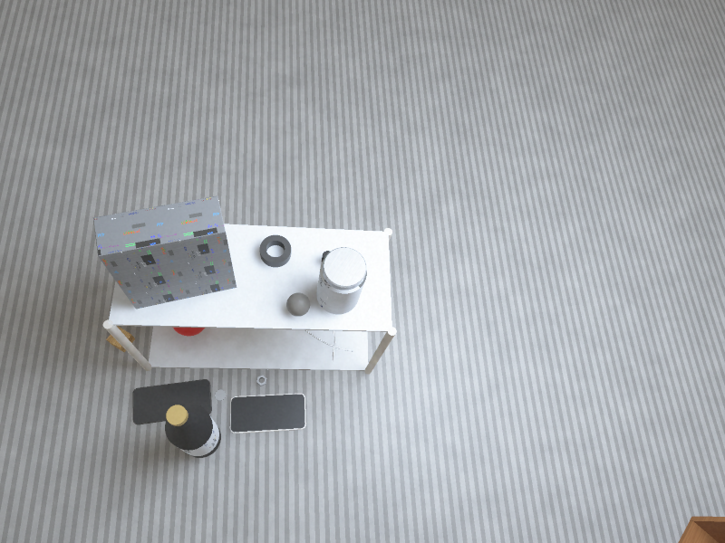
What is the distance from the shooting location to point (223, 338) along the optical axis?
3.968 ft

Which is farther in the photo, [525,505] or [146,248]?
[525,505]

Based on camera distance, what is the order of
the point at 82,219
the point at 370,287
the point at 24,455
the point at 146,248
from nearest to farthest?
the point at 146,248 → the point at 370,287 → the point at 24,455 → the point at 82,219

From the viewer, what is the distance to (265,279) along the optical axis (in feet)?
3.169

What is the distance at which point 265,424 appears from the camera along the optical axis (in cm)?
114.7

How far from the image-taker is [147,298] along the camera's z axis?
88.8 cm

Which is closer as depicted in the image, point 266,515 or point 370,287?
point 370,287

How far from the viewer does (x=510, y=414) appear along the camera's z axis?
48.50 inches

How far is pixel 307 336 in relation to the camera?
4.055 feet

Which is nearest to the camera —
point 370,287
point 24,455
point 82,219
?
point 370,287

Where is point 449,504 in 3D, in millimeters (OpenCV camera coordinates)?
(177, 478, 1141)

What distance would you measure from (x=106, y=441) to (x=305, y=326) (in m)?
0.505

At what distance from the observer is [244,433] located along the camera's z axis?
44.94 inches

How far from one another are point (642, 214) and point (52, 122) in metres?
1.540

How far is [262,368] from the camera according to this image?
1195mm

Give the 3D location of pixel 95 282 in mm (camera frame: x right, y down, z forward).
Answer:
(-588, 25, 1226)

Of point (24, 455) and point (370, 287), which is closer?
point (370, 287)

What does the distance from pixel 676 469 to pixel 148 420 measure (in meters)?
1.141

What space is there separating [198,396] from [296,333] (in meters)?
0.243

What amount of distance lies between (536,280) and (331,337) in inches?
20.91

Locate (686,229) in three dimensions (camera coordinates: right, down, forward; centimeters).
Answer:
(87.2, -11.3, 149.7)

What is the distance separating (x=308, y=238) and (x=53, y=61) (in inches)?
37.74

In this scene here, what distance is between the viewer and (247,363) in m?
1.195
